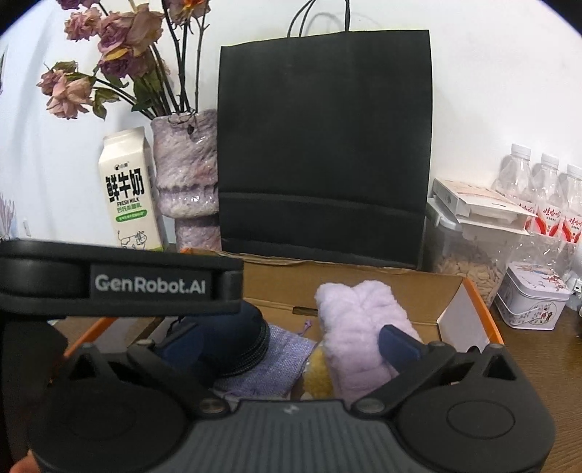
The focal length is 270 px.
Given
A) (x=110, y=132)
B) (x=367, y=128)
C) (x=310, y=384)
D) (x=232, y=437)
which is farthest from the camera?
(x=110, y=132)

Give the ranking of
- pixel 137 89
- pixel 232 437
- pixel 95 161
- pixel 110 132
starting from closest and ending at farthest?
pixel 232 437 → pixel 137 89 → pixel 110 132 → pixel 95 161

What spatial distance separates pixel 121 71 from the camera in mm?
210

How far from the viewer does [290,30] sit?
288 millimetres

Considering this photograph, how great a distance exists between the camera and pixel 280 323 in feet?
0.986

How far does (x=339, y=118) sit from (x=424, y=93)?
9.5 centimetres

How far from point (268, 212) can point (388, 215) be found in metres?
0.142

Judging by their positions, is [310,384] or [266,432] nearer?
[266,432]

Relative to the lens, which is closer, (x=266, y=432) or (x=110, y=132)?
(x=266, y=432)

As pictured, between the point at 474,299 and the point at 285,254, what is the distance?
22.6 cm

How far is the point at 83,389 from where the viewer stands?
1.95 inches

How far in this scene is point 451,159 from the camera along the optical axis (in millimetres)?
324

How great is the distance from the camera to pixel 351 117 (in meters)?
0.245

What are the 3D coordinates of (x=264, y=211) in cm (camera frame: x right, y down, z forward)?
(-3.5, -6.2, 32.8)

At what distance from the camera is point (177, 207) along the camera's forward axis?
0.340 metres

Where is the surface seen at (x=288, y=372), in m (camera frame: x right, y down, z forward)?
(-0.003, 0.093, 0.218)

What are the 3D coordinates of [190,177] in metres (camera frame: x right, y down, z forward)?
(-0.133, -0.111, 0.322)

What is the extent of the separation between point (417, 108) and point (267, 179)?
0.188m

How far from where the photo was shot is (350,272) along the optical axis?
277 millimetres

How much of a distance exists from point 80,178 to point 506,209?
0.916 meters

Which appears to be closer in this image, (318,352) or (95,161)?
(318,352)

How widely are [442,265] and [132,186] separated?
16.36 inches

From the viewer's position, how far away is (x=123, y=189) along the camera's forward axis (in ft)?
1.048
